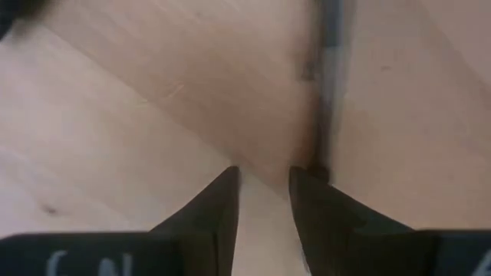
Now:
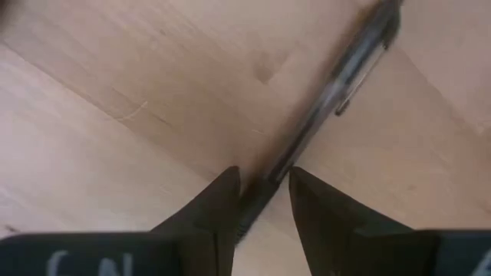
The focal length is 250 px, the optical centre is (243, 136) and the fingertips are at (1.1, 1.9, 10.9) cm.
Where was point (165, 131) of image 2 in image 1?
[196, 113]
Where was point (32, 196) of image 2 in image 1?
[69, 178]
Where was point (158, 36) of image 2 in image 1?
[195, 19]
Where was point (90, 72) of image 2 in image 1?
[129, 55]
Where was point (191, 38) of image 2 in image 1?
[225, 20]
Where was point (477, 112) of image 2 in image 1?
out of view
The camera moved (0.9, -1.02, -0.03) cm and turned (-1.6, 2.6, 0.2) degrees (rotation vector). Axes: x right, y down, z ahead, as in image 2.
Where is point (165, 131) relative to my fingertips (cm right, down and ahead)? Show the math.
Match in image 1: (196, 113)
Lens distortion: small
Without the rotation = (196, 113) rotated by (1.6, -2.6, -0.2) degrees = (184, 106)
Disparity in y = 106 − 131 = -25 px
Pixels from centre = 106 − 136 = -30 px
Depth = (focal length × move down − pixels from centre × move ahead) ÷ disparity = (250 × (-1.02) − (-30) × (-0.03)) ÷ (-25) = (-255 − 0.9) ÷ (-25) = -255.9 ÷ (-25) = 10.2 cm
Right of the camera = (x − centre x) × depth ÷ focal length = (165 − 243) × 10.2 ÷ 250 = -3.2 cm
Down from the camera = (y − centre y) × depth ÷ focal length = (131 − 136) × 10.2 ÷ 250 = -0.2 cm
Offset = (right, down, depth) − fingertips = (-3.2, -0.2, 10.2) − (1.1, 1.9, 10.9) = (-4.3, -2.1, -0.7) cm
Is that point where the fingertips would close? no
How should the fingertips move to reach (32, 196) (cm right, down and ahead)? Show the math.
Match in image 1: (69, 178)
Lens distortion: small
Without the rotation = (69, 178) rotated by (1.6, -2.6, -0.2) degrees = (53, 173)
Disparity in y = 173 − 196 = -23 px
Pixels from centre = 173 − 136 = 37 px
Depth = (focal length × move down − pixels from centre × move ahead) ÷ disparity = (250 × (-1.02) − 37 × (-0.03)) ÷ (-23) = (-255 − (-1.11)) ÷ (-23) = -253.89 ÷ (-23) = 11.0 cm
Right of the camera = (x − centre x) × depth ÷ focal length = (32 − 243) × 11.0 ÷ 250 = -9.3 cm
Down from the camera = (y − centre y) × depth ÷ focal length = (196 − 136) × 11.0 ÷ 250 = 2.6 cm
Offset = (right, down, depth) − fingertips = (-9.3, 2.6, 11.0) − (1.1, 1.9, 10.9) = (-10.4, 0.7, 0.1) cm
Is that point where the fingertips would close? no
